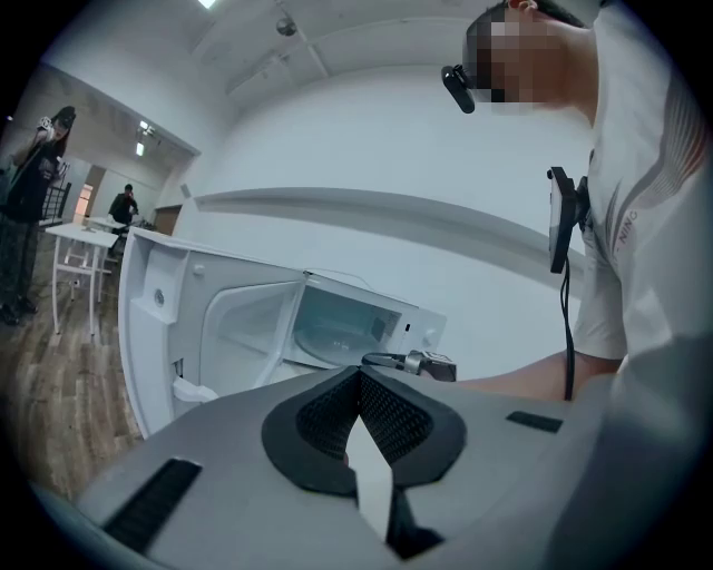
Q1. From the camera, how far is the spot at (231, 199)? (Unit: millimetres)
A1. 1355 millimetres

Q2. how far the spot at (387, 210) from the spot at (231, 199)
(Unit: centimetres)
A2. 158.6 centimetres

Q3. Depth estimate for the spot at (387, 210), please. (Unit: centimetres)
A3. 87.4 centimetres

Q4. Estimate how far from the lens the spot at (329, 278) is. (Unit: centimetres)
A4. 41.4 centimetres

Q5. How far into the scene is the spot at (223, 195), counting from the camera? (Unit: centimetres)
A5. 131.0 centimetres

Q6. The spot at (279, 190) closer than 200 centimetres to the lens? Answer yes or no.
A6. yes

